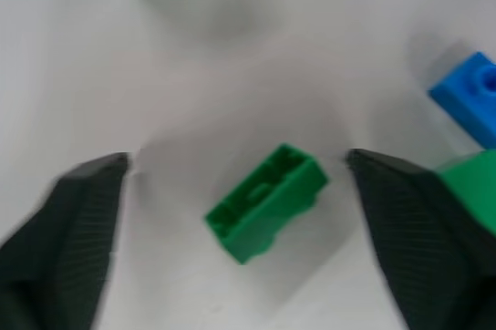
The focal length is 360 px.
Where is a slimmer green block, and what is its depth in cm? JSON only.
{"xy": [281, 189], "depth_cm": 8.7}
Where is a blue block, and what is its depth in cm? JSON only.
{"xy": [478, 93], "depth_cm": 9.8}
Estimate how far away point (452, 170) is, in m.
0.093
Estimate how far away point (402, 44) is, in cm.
11.1
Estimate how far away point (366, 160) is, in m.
0.086
